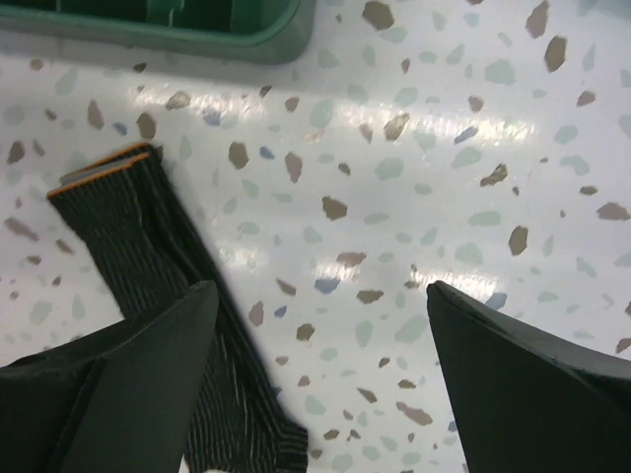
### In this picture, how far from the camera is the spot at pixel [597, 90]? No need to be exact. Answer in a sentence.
Its depth is about 239 mm.

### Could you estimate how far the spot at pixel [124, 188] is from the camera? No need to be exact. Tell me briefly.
About 252 mm.

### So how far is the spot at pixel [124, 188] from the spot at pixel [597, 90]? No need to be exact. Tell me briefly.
Just about 307 mm.

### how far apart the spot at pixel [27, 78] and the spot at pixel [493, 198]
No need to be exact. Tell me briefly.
About 344 mm.

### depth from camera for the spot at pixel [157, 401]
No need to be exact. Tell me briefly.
Roughly 97 mm from the viewpoint.

